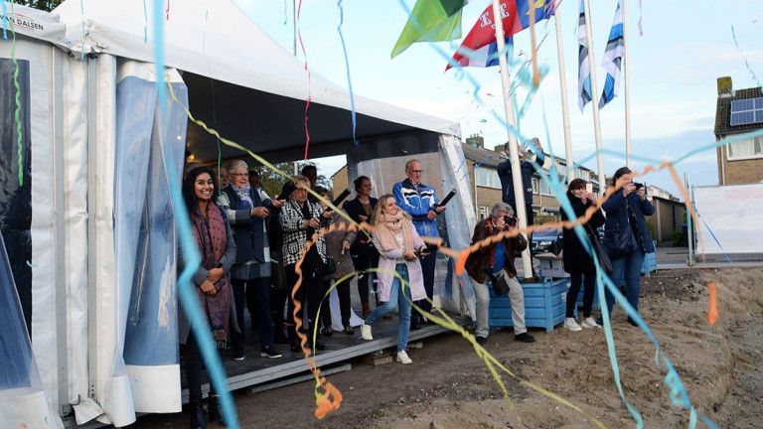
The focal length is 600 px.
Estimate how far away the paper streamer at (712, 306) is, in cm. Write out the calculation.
Edge pixels: (712, 282), (712, 325)
Real size ≈ 13.9 cm
Size in pixels = 325 - 282 = 43 px
Depth = focal length * real size / size in pixels = 600 * 13.9 / 43 = 194.0 cm
